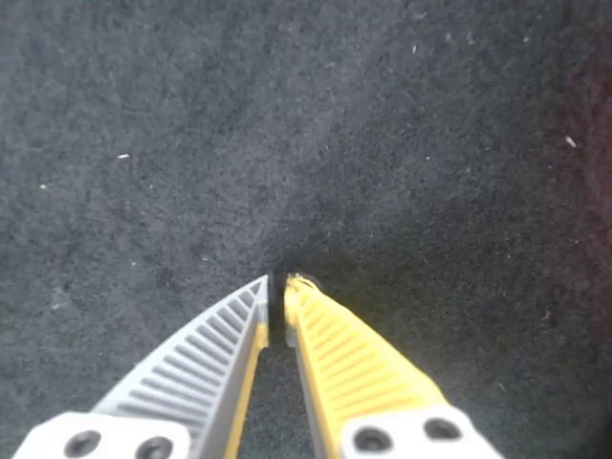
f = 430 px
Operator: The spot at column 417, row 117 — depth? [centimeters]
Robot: 11.6 cm
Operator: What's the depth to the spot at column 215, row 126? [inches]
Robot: 4.6 in
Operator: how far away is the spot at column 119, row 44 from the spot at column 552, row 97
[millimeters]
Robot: 112 mm
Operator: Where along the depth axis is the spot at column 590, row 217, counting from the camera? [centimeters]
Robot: 12.5 cm
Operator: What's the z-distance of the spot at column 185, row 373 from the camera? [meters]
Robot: 0.090 m
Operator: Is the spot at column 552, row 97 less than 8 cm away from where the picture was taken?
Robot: Nope
